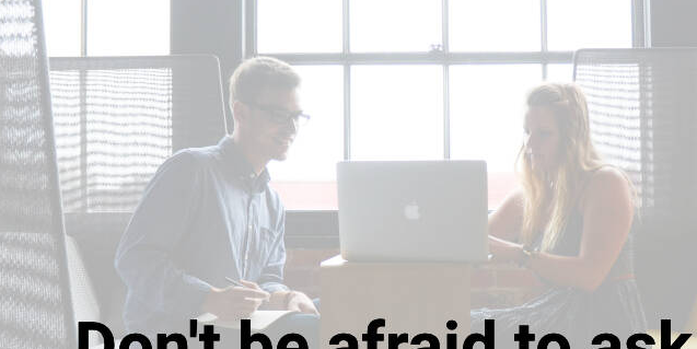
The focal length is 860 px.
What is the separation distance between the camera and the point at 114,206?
262 centimetres

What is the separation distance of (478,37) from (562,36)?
0.30m

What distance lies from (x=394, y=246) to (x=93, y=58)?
4.18 ft

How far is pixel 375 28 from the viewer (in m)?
3.16

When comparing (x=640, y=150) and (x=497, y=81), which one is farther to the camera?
(x=497, y=81)

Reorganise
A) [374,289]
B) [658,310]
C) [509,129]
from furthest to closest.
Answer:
[509,129]
[658,310]
[374,289]

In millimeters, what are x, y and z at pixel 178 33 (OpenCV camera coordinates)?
(-590, -493, 3094)

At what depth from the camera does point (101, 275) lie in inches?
101

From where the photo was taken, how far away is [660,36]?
9.86 feet

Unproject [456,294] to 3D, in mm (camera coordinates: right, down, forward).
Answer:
(240, 266, 1875)

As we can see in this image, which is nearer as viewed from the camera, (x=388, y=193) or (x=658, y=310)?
(x=388, y=193)

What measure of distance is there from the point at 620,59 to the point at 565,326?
90cm

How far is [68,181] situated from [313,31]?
1060 millimetres

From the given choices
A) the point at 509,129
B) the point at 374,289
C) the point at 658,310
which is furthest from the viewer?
the point at 509,129

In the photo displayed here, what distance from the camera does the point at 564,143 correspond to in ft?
7.39

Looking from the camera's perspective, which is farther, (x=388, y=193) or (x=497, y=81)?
(x=497, y=81)

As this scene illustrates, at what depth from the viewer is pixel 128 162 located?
2.66 metres

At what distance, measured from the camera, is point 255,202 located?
2316mm

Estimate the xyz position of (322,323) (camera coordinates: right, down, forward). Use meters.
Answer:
(-0.06, 0.33, 1.89)

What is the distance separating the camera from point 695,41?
3.00 meters

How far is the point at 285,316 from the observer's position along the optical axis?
212cm

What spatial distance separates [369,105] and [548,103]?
3.29 ft

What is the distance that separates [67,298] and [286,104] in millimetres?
1241
